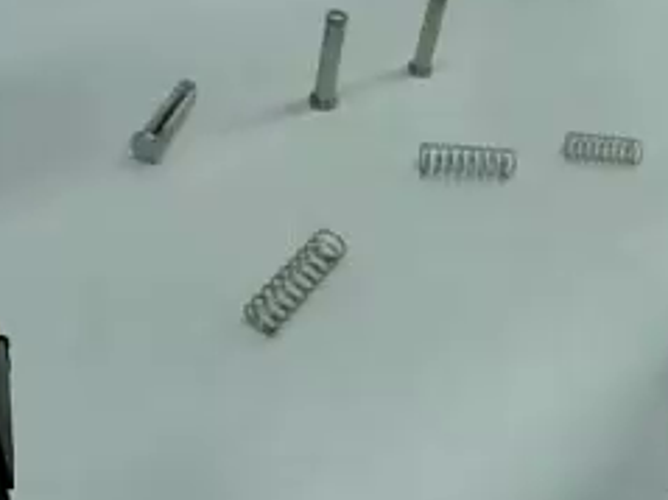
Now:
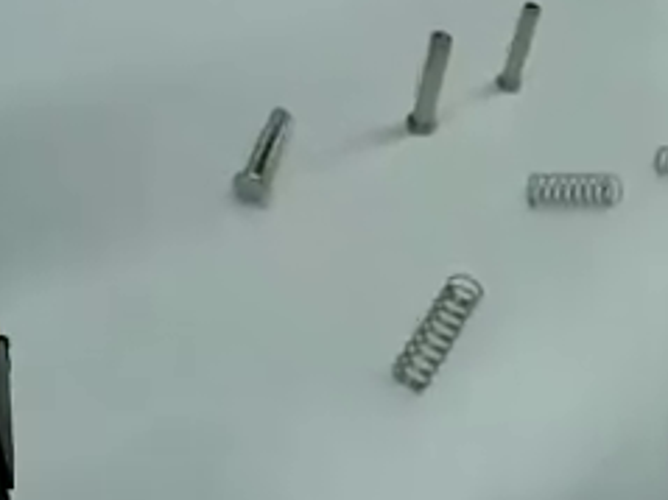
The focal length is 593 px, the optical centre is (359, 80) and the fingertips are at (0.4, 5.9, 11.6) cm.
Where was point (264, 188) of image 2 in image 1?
[159, 150]
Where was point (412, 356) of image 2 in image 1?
[266, 300]
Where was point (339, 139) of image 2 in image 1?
[244, 114]
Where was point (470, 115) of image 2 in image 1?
[375, 95]
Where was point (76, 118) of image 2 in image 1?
[7, 87]
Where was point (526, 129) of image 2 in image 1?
[431, 109]
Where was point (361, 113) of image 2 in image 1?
[270, 94]
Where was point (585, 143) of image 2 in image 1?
[489, 123]
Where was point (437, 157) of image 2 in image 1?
[334, 131]
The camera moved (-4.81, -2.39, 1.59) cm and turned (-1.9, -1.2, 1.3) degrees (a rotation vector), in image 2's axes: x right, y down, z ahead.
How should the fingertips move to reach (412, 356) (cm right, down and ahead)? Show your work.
Match in image 1: (266, 300)
Lens distortion: large, but it mostly cancels out here
With the camera's turn undone = (266, 300) rotated by (1.9, 1.2, -1.3) degrees = (284, 279)
Disparity in x = 284 - 412 = -128 px
Pixels from centre = 284 - 359 = -75 px
Depth = (focal length * move right - pixels from centre * move ahead) / disparity = (593 * (-4.81) - (-75) * 1.59) / (-128) = (-2852.33 - (-119.25)) / (-128) = -2733.08 / (-128) = 21.4 cm
Right of the camera ~ 2.1 cm
Down from the camera ~ 10.9 cm
From the fingertips = (right, down, depth) - fingertips = (2.1, 10.9, 21.4) - (0.4, 5.9, 11.6) = (1.7, 5.0, 9.8) cm
Would the fingertips close on that exact spot? no
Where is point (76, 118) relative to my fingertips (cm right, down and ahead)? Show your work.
Match in image 1: (7, 87)
Lens distortion: too large to triangulate
Estimated depth ~ 29.5 cm
Right of the camera ~ -15.3 cm
Down from the camera ~ 2.1 cm
From the fingertips = (right, down, depth) - fingertips = (-15.3, 2.1, 29.5) - (0.4, 5.9, 11.6) = (-15.7, -3.8, 17.9) cm
Would the fingertips close on that exact spot? no
